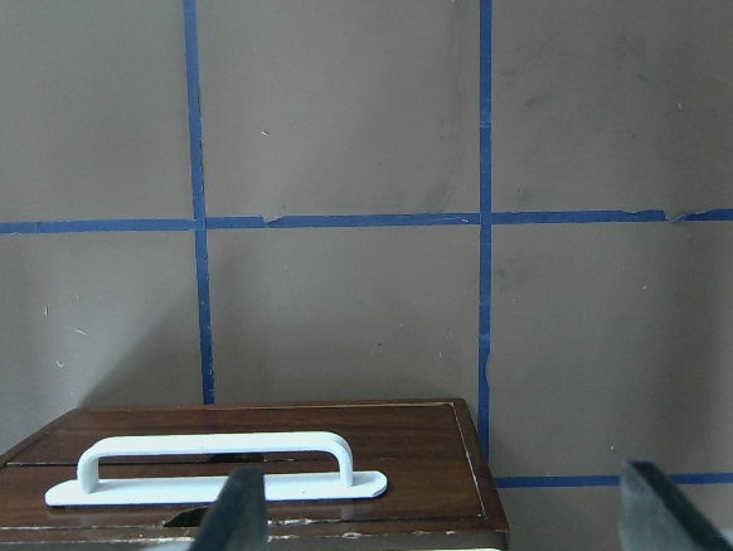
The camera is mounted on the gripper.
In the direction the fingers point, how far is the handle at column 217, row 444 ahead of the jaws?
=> 19.1 cm
